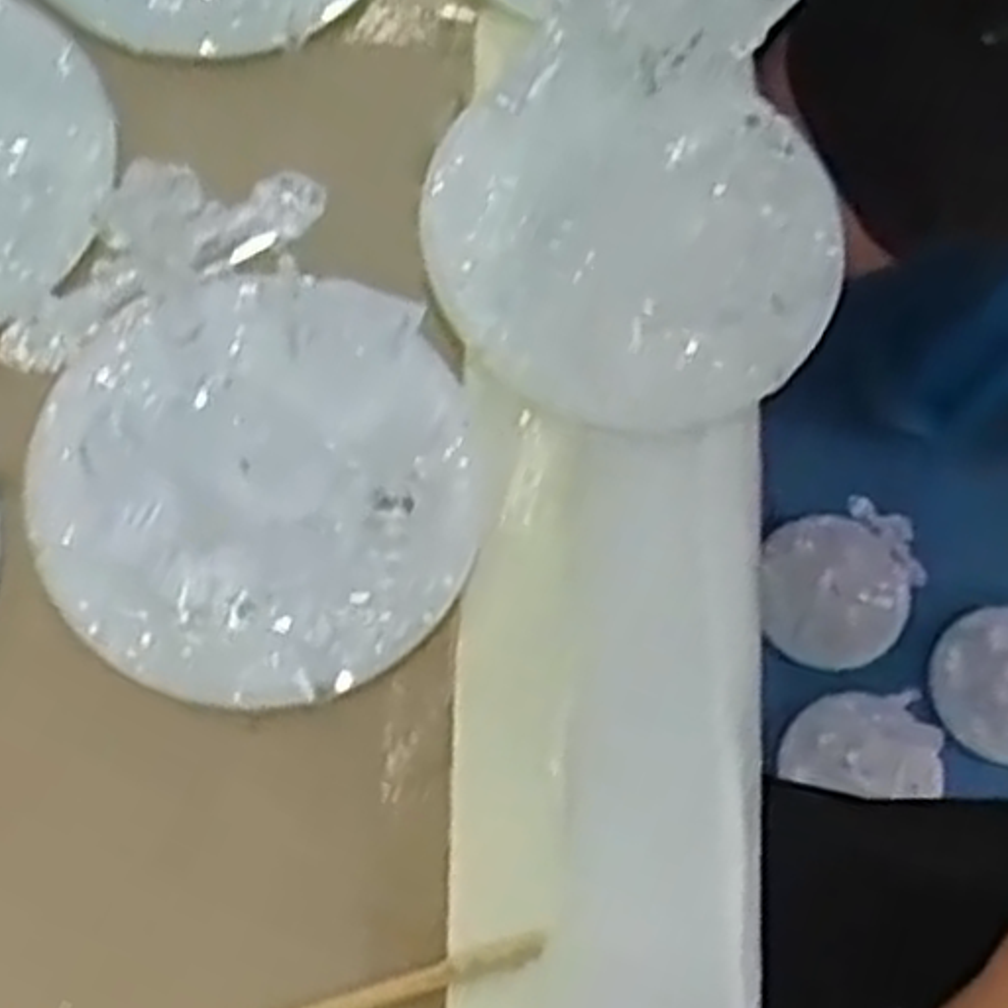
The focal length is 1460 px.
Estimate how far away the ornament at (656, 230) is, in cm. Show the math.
Edges: (418, 230), (842, 230)
Actual size ≈ 13.1 cm
Size in the image = 842 − 418 = 424 px
Distance from the camera = focal length × actual size / size in the image = 1460 × 13.1 / 424 = 45.1 cm
